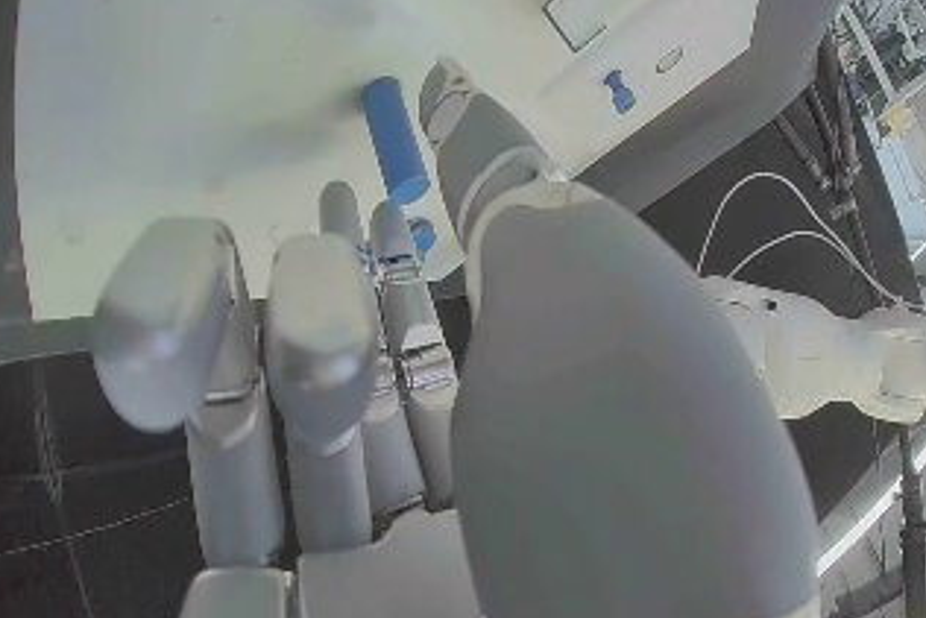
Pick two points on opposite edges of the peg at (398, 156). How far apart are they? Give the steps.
Real span ≈ 4.2 cm
Edges: (375, 79), (412, 200)
Apparent span = √((412 − 375)² + (200 − 79)²) = 127 px
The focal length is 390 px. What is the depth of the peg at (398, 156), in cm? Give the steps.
Depth = focal length × real span / apparent span = 390 × 4.2 / 127 = 12.9 cm
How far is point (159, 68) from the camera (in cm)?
9.2
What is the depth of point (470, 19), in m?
0.149
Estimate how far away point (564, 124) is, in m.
0.260
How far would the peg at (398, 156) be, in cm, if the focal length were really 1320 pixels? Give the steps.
Depth = focal length × real span / apparent span = 1320 × 4.2 / 127 = 43.7 cm
